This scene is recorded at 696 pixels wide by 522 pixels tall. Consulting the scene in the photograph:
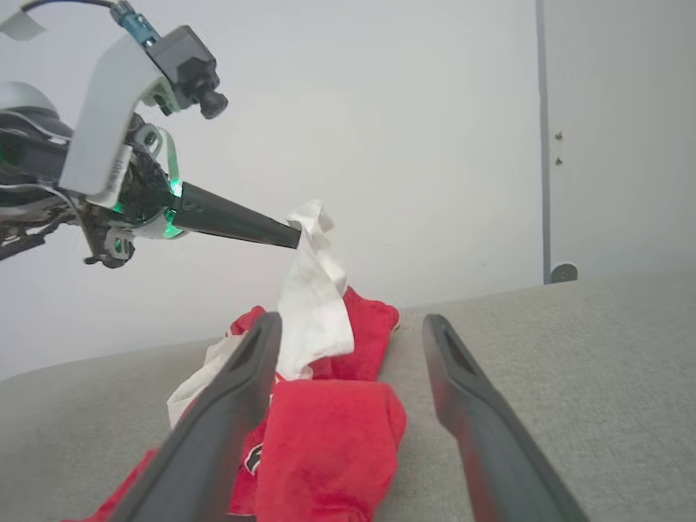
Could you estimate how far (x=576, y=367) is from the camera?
0.876 feet

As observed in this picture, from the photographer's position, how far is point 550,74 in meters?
0.538

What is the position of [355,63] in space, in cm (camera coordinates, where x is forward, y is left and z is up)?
(53.0, -1.1, 28.3)

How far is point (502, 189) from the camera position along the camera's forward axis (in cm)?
56.8

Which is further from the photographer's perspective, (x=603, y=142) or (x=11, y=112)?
(x=603, y=142)

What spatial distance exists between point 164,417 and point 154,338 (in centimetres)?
44.6

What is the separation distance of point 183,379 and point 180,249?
1.053 ft

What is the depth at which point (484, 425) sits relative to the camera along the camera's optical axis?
7.0 cm

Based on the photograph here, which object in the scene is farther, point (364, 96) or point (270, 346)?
point (364, 96)

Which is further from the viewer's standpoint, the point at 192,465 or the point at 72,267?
the point at 72,267

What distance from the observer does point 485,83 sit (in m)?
0.526

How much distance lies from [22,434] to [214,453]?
1.572 ft

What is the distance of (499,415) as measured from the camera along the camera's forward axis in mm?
70

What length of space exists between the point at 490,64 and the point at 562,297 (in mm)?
351

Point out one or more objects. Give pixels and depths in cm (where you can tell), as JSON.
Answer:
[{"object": "pale wall", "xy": [390, 109], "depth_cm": 54.5}, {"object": "white cloth", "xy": [310, 311]}]

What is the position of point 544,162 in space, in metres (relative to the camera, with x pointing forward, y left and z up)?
(0.563, -0.306, 0.154)

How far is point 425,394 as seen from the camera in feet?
0.897

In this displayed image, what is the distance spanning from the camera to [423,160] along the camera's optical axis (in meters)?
0.563
